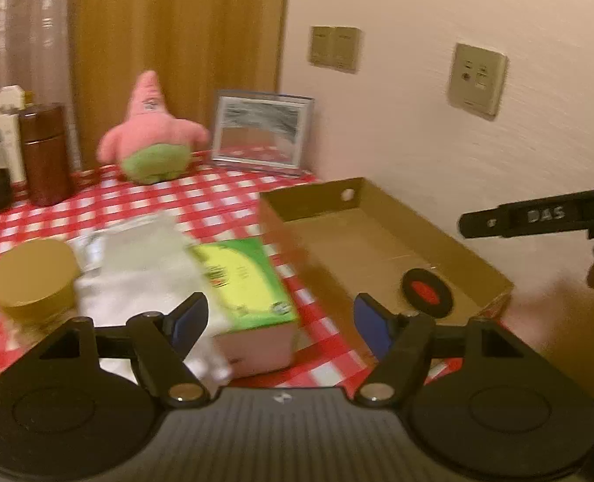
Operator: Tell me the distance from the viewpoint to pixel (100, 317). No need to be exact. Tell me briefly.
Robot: About 20 centimeters.
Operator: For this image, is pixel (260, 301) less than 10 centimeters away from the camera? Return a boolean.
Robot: false
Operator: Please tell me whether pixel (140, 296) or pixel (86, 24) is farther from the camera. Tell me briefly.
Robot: Pixel (86, 24) is farther.
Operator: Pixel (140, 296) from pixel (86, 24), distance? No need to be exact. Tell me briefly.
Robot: It's about 65 centimeters.
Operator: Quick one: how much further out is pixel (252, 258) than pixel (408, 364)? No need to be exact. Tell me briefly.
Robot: Roughly 26 centimeters.
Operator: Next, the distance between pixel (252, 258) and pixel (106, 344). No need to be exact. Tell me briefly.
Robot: Around 25 centimeters, point to point.
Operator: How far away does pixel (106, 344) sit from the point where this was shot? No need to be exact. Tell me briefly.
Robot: Its depth is about 8 centimeters.
